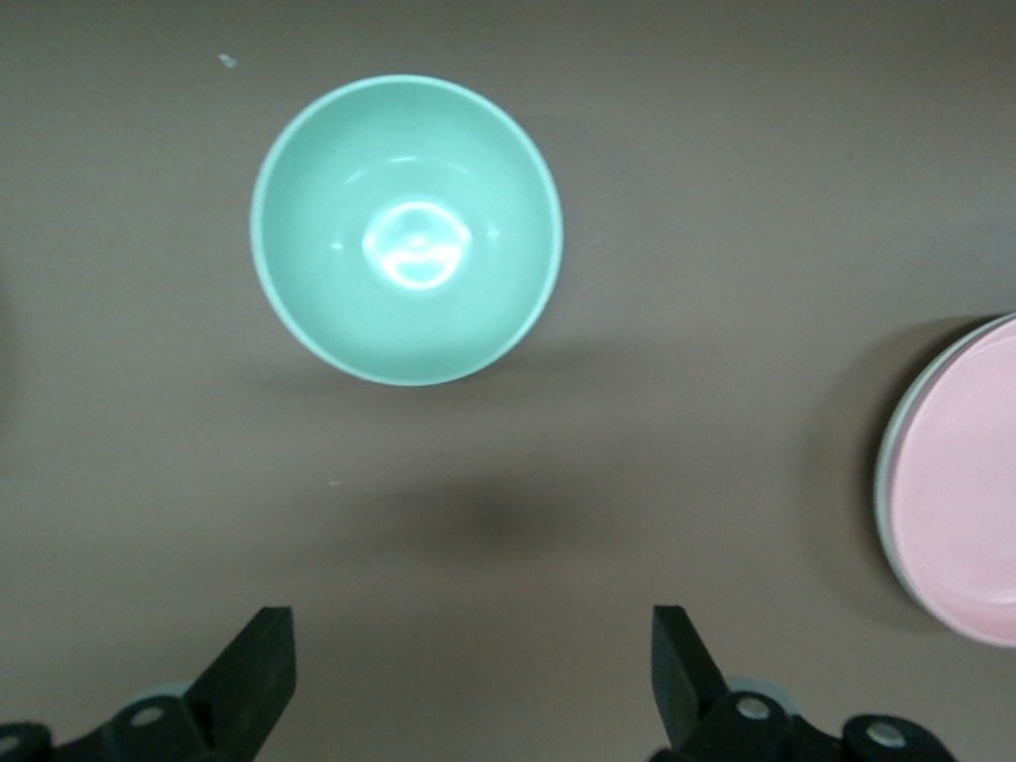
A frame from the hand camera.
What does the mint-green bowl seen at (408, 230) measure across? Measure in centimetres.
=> I'd put it at 13.3 centimetres.
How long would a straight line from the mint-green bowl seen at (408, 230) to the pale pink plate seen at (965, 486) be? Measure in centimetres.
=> approx 34.9 centimetres
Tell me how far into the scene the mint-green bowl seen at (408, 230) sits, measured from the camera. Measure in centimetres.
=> Approximately 31.3 centimetres.
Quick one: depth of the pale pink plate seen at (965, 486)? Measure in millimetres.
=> About 357 millimetres from the camera.
